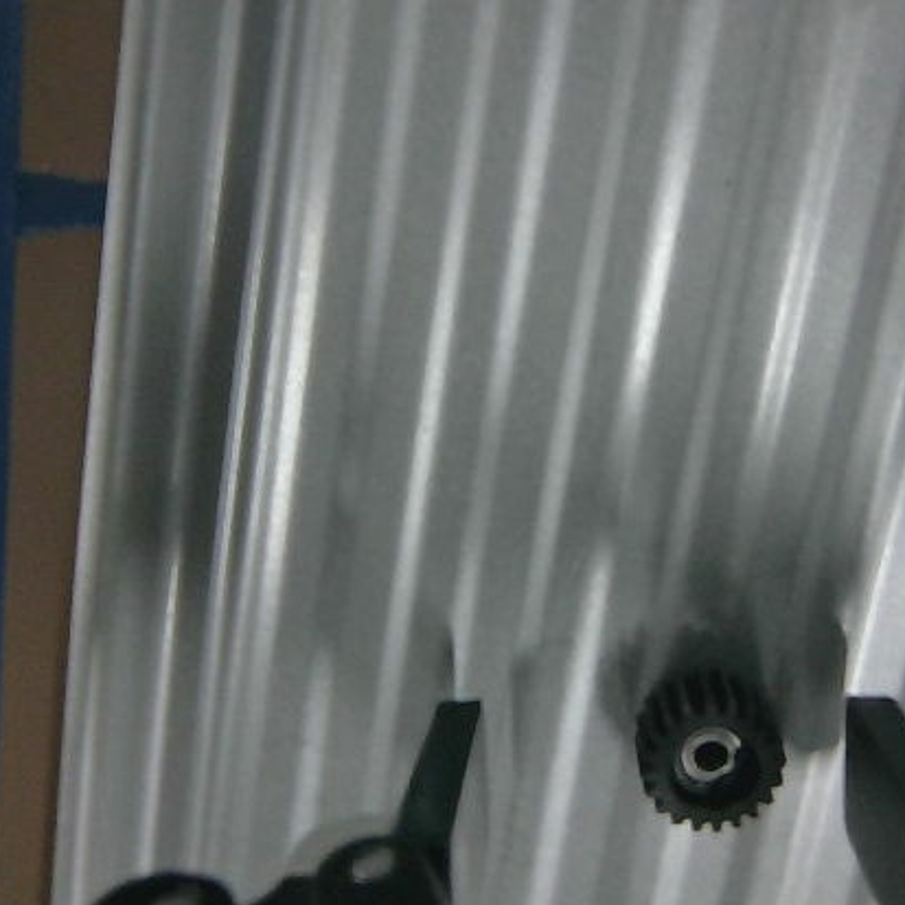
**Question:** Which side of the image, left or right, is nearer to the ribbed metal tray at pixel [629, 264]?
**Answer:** right

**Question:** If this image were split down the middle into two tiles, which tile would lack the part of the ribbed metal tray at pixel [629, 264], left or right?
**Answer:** left

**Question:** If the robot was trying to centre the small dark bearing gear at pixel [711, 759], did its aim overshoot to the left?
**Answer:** yes

